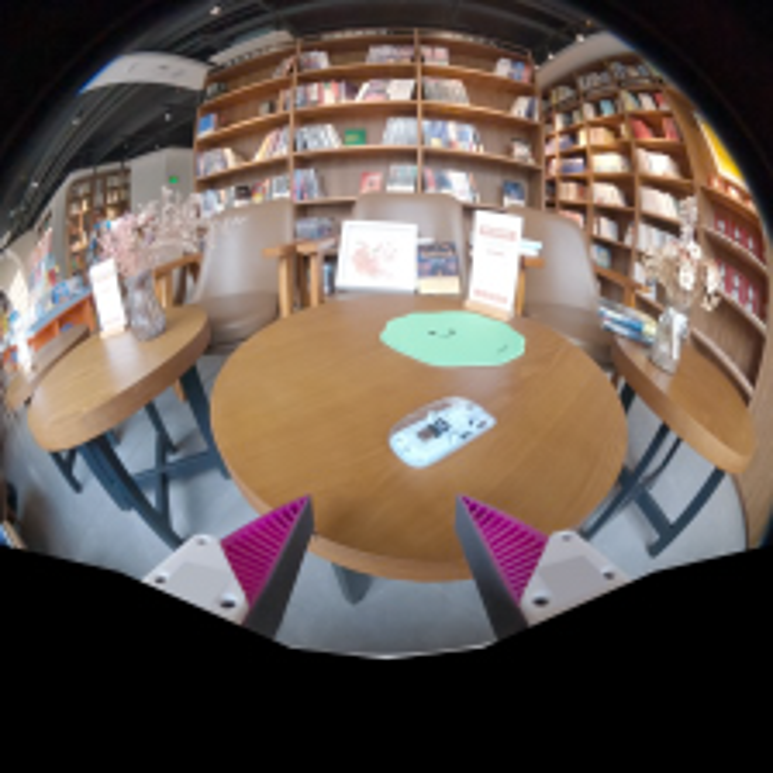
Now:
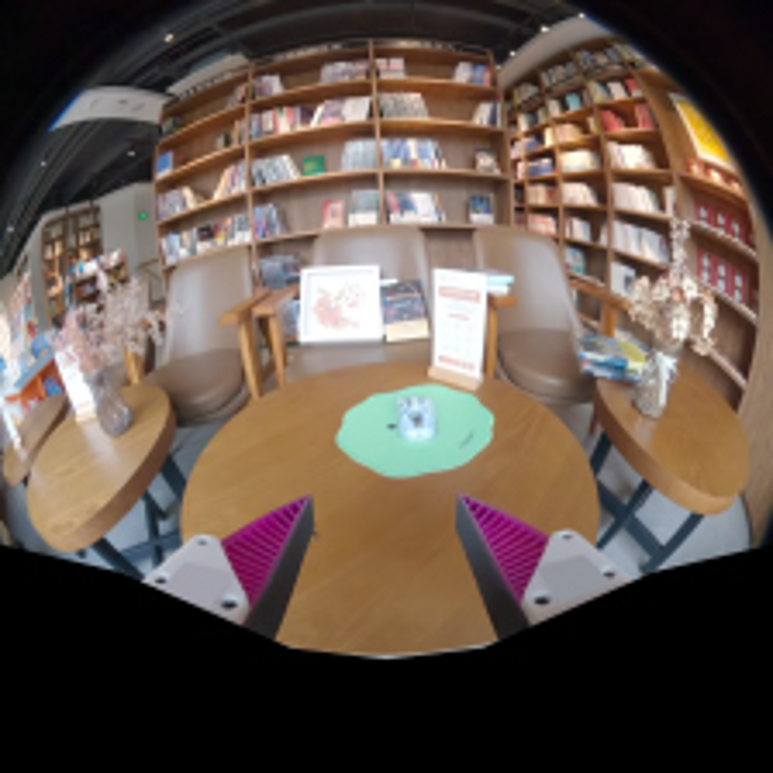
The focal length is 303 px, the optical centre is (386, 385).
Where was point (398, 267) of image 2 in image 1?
[435, 228]
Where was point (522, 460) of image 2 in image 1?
[552, 371]
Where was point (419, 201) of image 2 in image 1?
[455, 180]
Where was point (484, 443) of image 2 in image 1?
[517, 354]
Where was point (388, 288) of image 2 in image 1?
[424, 246]
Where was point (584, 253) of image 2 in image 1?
[610, 252]
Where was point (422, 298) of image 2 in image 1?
[456, 258]
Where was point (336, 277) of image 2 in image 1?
[375, 231]
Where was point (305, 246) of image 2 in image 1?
[341, 212]
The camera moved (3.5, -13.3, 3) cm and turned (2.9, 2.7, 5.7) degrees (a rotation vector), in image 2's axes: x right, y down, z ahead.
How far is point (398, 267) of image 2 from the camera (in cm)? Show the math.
Match in image 1: (435, 228)
Lens distortion: too large to triangulate
Depth by eye: about 111.5 cm
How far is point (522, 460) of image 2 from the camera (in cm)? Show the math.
Match in image 1: (552, 371)
Lens distortion: too large to triangulate
Depth by eye: about 39.4 cm
